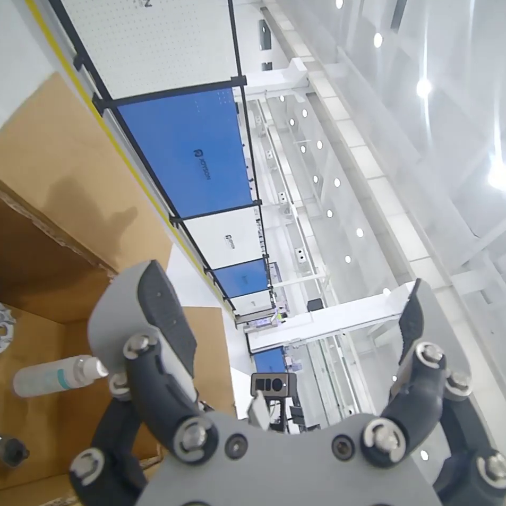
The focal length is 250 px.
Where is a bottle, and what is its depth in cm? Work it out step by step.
Position in the image: (53, 376)
Opposite edges: (56, 361), (62, 391)
Span in the image = sqrt((62 - 56)^2 + (391 - 361)^2) = 31 px
Actual span ≈ 3.8 cm
Depth = focal length * actual span / span in the image = 250 * 3.8 / 31 = 30.6 cm
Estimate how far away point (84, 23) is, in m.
1.456
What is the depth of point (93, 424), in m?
0.339
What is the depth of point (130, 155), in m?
2.268
